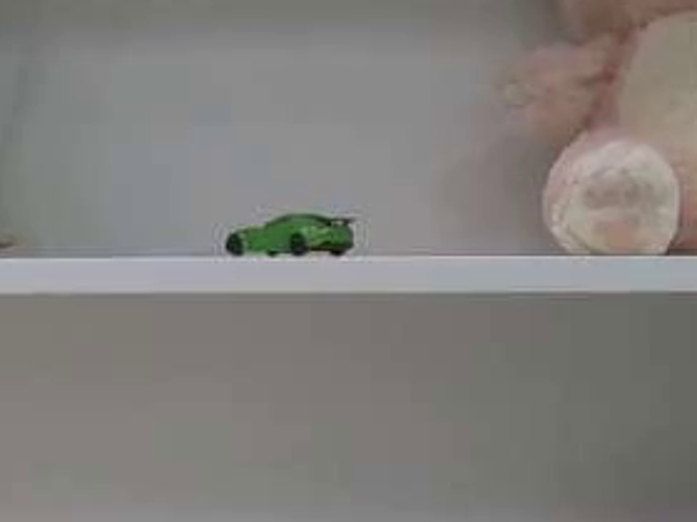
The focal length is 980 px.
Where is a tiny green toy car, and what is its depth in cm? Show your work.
Pixel: (299, 232)
Endpoints: (230, 233), (352, 233)
Size in the image = 352 − 230 = 122 px
Actual size ≈ 7.5 cm
Distance = focal length × actual size ÷ size in the image = 980 × 7.5 ÷ 122 = 60.2 cm
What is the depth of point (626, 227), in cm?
53.2
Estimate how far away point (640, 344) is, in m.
0.74
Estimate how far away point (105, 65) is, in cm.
72.4
